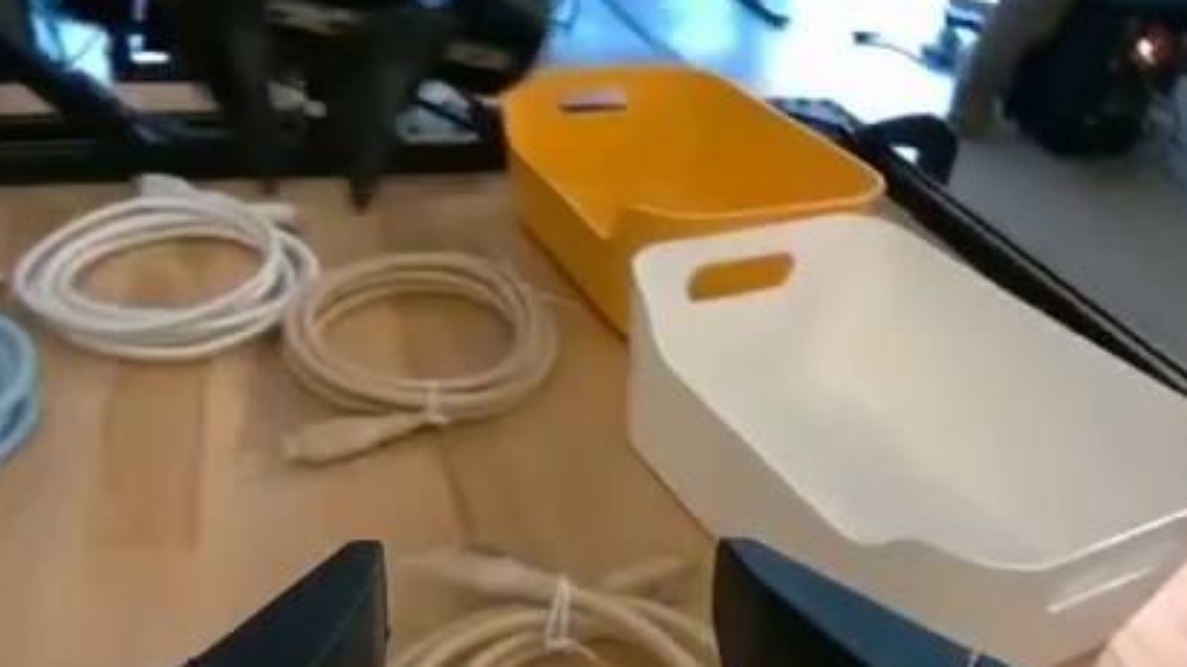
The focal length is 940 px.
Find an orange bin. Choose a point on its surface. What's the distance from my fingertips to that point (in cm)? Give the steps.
Where the fingertips would meet: pixel (576, 595), depth: about 10.9 cm
Orange bin: pixel (691, 160), depth: about 59.6 cm
Forward = object depth - fingertip depth = 59.6 - 10.9 = 48.7 cm
Right of the fingertips: about 12.0 cm
Down from the fingertips: about -19.3 cm
Total distance = sqrt(forward^2 + right^2 + down^2) = sqrt(48.7^2 + 12.0^2 + (-19.3)^2) = 53.7 cm
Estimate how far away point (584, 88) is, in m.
0.570
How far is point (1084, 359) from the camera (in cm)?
34.5
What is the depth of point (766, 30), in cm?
386.9
